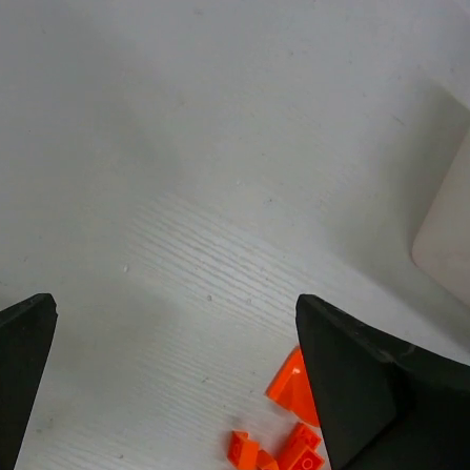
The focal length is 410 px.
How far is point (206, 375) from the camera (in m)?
0.229
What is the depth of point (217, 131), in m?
0.237
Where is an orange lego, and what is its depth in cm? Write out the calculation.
Pixel: (242, 454)
Edges: (229, 449), (256, 454)
Apparent size = sqrt((256 - 229)**2 + (454 - 449)**2) = 27 px
True size ~ 1.5 cm
Distance = focal length * true size / apparent size = 410 * 1.5 / 27 = 22.8 cm
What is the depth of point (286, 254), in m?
0.247
